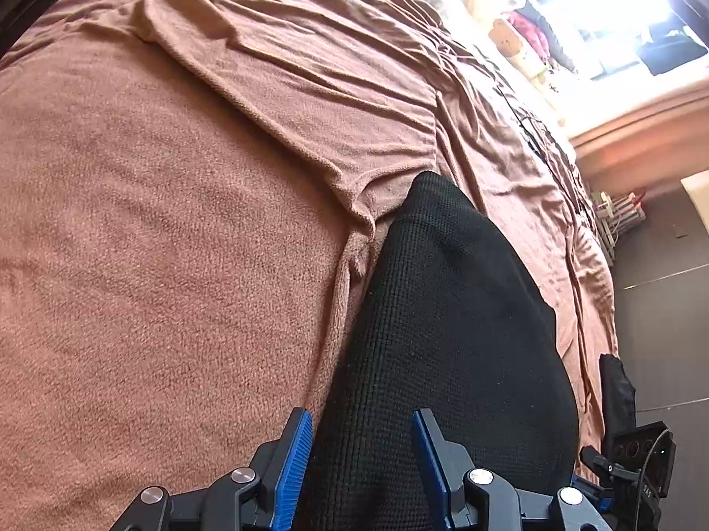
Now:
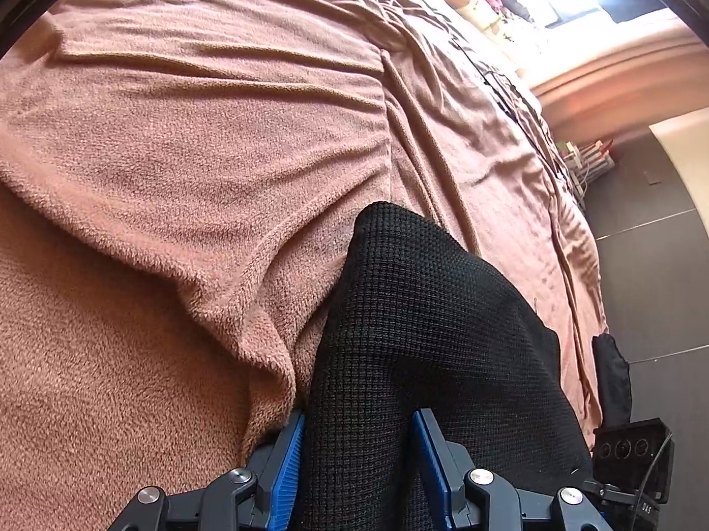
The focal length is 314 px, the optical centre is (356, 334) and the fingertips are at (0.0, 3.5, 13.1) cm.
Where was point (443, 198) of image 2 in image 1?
[469, 194]
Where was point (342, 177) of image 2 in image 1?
[405, 161]
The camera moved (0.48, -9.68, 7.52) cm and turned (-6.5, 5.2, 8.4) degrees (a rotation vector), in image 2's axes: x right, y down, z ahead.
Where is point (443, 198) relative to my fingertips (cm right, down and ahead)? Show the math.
Match in image 1: (469, 194)
Lens distortion: too large to triangulate
Estimated depth ~ 21.2 cm
Right of the camera ~ 6.5 cm
Down from the camera ~ -10.1 cm
Offset = (right, down, depth) - fingertips = (6.5, -10.1, 21.2) - (0.0, 3.5, 13.1) = (6.5, -13.6, 8.1) cm
Between the fingers? no
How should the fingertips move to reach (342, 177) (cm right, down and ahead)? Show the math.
Match in image 1: (405, 161)
Lens distortion: too large to triangulate
Estimated depth ~ 14.4 cm
Right of the camera ~ -0.7 cm
Down from the camera ~ -7.9 cm
Offset = (right, down, depth) - fingertips = (-0.7, -7.9, 14.4) - (0.0, 3.5, 13.1) = (-0.7, -11.4, 1.3) cm
Between the fingers? no
